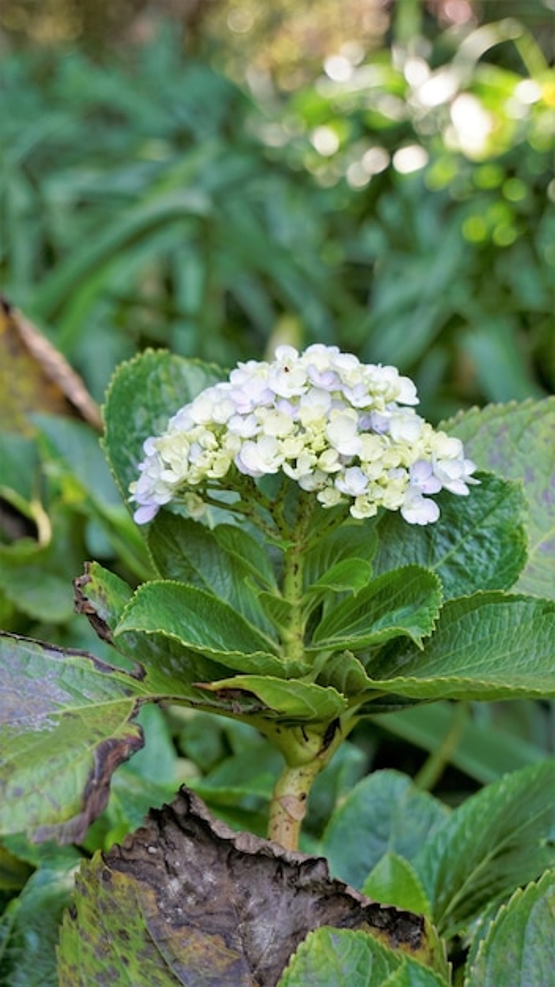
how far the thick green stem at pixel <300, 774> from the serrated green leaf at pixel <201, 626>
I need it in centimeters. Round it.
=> roughly 8 cm
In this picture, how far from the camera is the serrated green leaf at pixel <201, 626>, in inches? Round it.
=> 28 in from the camera.
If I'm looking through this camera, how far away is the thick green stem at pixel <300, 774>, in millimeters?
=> 740 mm, roughly.
